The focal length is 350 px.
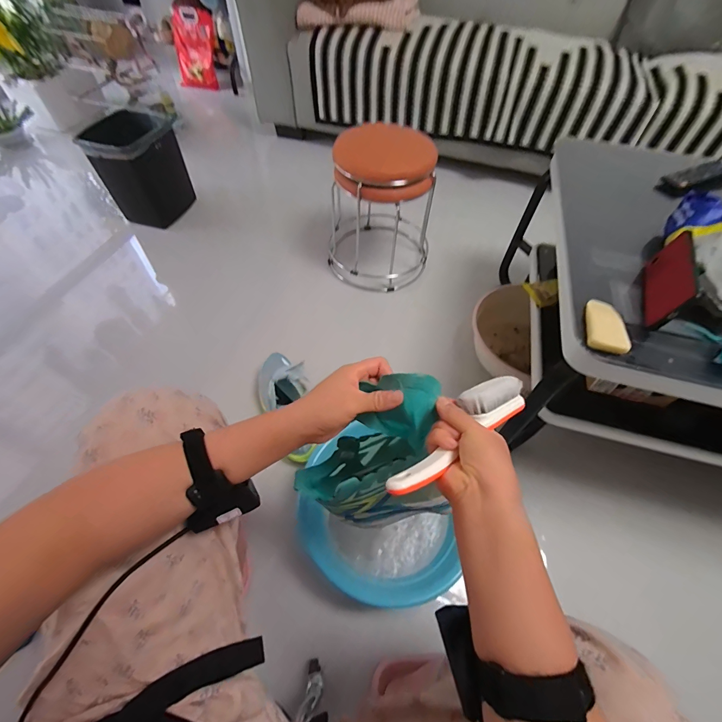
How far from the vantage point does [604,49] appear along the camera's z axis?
127.5 cm

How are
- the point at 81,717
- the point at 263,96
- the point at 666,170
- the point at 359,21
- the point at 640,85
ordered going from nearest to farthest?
the point at 81,717 < the point at 666,170 < the point at 640,85 < the point at 359,21 < the point at 263,96

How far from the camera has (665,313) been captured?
0.467m

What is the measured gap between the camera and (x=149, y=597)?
1.174ft

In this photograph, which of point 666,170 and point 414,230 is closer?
point 666,170

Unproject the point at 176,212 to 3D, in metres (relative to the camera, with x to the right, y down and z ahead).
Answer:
(-0.678, -0.544, 1.278)

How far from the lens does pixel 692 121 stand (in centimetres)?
116.7

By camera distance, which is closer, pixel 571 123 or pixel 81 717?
pixel 81 717

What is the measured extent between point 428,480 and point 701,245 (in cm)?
54.5

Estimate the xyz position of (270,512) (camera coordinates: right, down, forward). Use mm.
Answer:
(-212, 354, 817)

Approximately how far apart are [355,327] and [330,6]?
1209mm

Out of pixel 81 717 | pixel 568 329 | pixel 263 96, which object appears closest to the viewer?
pixel 81 717

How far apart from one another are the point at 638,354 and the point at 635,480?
2.560 feet

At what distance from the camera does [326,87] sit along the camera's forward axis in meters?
1.407

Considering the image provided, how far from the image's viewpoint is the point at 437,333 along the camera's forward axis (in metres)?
1.178

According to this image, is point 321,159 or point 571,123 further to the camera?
point 321,159

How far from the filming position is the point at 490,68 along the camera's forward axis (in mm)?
1234

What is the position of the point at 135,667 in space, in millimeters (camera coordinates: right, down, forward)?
(-222, 302, 344)

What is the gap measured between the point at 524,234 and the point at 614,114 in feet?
2.024

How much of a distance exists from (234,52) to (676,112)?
78.73 inches

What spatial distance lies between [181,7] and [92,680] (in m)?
2.523

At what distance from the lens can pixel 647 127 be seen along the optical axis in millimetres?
1196

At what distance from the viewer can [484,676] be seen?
248 millimetres
